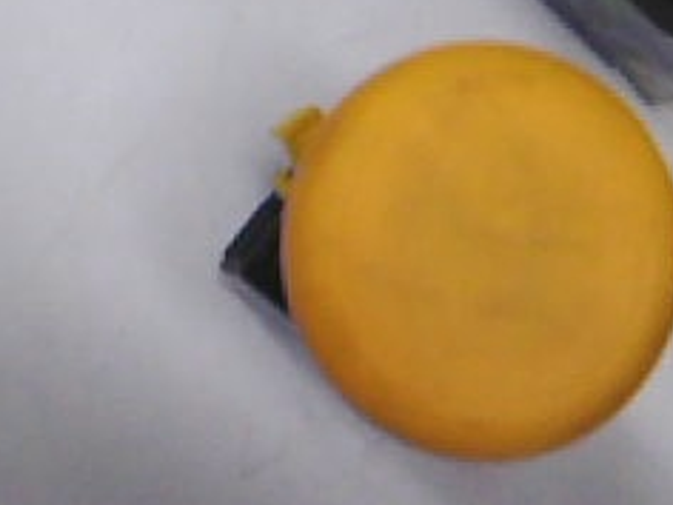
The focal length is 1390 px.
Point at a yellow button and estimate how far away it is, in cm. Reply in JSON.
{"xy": [483, 223], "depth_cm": 13.0}
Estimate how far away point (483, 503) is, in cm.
20.0
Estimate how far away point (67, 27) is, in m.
0.20
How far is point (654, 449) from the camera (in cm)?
20.4
